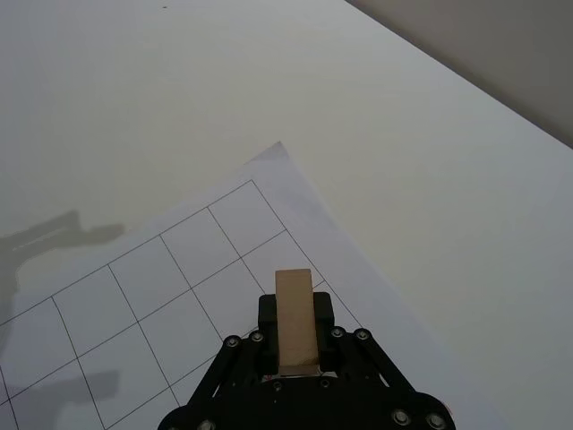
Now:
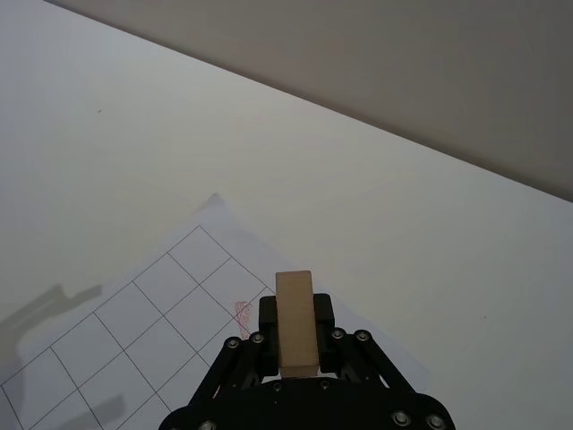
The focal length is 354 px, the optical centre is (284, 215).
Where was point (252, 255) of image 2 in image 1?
[312, 234]
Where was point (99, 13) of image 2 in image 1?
out of view
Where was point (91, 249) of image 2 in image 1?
[118, 183]
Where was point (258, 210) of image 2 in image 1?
[329, 176]
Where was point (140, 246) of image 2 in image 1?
[175, 192]
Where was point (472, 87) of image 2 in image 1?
out of view
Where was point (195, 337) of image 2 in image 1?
[225, 325]
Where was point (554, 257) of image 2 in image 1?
out of view
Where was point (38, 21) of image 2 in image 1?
out of view
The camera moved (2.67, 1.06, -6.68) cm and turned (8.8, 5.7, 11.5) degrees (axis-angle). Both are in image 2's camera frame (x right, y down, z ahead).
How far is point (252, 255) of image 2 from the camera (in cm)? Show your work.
In image 1: (312, 234)
Lens distortion: small
With the camera's turn undone = (312, 234) rotated by (-8.8, -5.7, -11.5) degrees = (286, 286)
Shift in x = 286 − 252 = 34 px
Pixels from centre = 286 − 284 = 2 px
Depth = (focal length × move right − pixels from centre × move ahead) ÷ shift = (354 × 2.67 − 2 × (-6.68)) ÷ 34 = (945.18 − (-13.36)) ÷ 34 = 958.54 ÷ 34 = 28.2 cm
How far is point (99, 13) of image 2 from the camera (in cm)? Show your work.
In image 1: out of view, so can't triangulate
Estimated depth ≈ 52.3 cm
